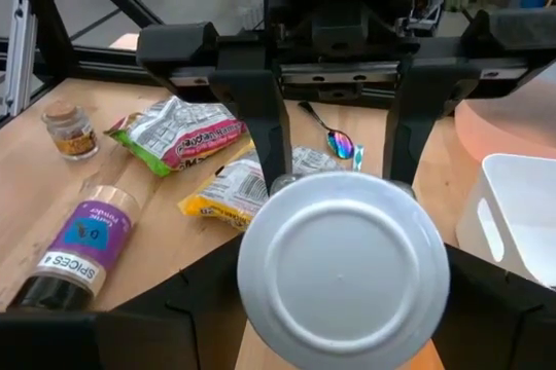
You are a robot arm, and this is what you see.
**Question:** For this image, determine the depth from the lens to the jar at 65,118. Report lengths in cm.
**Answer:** 35 centimetres.

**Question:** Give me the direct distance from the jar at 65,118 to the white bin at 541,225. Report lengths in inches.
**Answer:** 20 inches.

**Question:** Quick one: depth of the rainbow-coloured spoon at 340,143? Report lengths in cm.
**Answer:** 41 centimetres.

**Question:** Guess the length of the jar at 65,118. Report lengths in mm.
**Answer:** 65 millimetres.

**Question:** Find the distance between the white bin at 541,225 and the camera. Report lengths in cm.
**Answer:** 33 centimetres.

